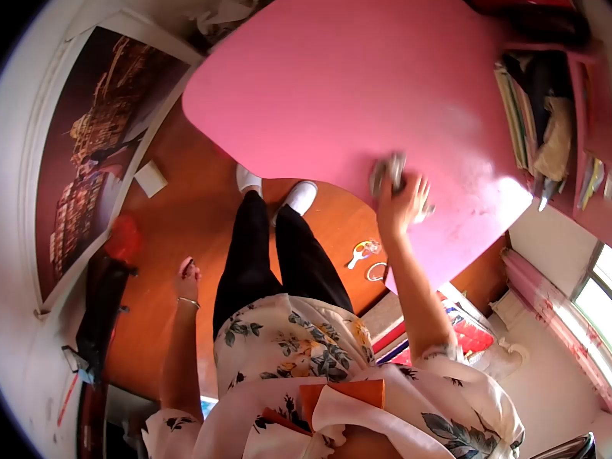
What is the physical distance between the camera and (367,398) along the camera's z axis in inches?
6.73

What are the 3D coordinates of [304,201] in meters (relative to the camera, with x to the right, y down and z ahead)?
(-0.007, -0.127, 1.074)

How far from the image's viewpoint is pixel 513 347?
176.2cm

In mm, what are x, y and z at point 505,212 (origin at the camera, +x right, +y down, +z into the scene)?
(567, -53, 499)

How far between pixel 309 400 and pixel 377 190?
1.126ft

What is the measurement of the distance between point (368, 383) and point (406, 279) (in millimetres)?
227

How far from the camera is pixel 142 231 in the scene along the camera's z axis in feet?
3.232

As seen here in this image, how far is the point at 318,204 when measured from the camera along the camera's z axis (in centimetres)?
114.2

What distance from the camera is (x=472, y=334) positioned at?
150.1cm

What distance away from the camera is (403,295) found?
14.42 inches

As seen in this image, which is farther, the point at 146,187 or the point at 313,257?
the point at 146,187

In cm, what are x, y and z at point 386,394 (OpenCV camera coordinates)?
(7.0, 15.2, 17.1)

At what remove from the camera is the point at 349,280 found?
1.461 meters

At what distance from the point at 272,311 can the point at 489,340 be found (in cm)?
276.4

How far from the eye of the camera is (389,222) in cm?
38.8

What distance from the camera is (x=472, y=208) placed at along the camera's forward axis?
1.540 feet

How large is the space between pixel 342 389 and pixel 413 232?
0.390 m

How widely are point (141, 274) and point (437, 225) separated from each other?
1.392 metres

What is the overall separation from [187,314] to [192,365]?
10.6 centimetres
